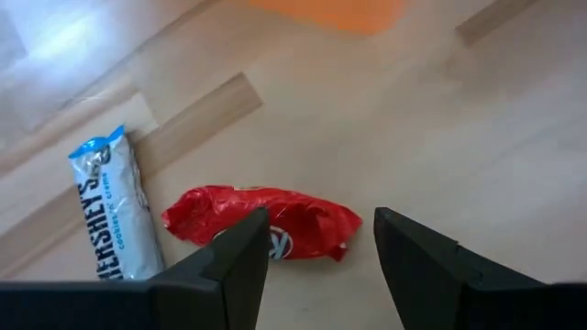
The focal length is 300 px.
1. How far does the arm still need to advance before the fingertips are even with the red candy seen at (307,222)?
16 mm.
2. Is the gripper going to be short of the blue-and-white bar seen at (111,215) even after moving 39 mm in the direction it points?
No.
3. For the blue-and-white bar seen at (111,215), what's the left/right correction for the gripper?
Left by 97 mm.
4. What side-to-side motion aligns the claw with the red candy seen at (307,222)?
Left by 5 mm.
